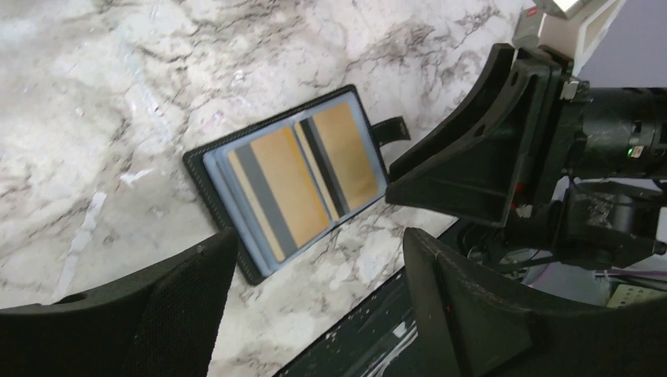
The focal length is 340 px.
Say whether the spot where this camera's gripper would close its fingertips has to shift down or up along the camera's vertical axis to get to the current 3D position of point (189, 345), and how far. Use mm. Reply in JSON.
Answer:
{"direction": "down", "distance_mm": 26}

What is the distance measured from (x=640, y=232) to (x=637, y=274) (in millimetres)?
409

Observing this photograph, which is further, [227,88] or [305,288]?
[305,288]

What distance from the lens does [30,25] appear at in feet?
0.577

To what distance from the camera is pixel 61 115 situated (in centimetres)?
18.4

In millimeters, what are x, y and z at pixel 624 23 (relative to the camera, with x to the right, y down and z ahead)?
(415, -245, 488)

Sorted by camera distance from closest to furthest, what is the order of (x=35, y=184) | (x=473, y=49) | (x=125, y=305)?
(x=125, y=305)
(x=35, y=184)
(x=473, y=49)

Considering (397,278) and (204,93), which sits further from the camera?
(397,278)

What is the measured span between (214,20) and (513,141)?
20.9 cm

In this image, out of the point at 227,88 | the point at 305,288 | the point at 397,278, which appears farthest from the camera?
the point at 397,278

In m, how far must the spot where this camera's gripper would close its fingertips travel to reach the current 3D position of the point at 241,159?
0.105

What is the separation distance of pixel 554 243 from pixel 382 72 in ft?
0.853

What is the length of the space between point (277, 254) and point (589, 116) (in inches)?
8.38

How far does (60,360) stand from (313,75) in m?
0.254

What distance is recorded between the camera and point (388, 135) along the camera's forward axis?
315 millimetres

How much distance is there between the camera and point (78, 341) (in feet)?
0.183

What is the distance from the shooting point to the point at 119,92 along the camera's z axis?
0.199 m

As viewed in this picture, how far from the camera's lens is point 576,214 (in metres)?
0.343

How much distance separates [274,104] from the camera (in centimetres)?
25.7

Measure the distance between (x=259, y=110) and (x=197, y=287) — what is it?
17.2cm

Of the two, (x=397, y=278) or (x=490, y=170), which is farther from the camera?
(x=397, y=278)

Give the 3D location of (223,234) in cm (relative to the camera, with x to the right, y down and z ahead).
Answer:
(-4.4, 1.6, 13.2)

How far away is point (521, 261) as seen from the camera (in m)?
0.453

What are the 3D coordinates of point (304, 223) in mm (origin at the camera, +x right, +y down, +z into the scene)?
(-25, 23, 260)

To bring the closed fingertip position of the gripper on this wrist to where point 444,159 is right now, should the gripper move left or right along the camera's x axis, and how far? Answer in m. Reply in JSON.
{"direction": "right", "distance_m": 0.077}

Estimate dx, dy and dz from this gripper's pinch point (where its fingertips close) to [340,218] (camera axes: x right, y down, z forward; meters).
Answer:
(0.011, 0.003, 0.136)

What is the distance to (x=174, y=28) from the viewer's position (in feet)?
0.707
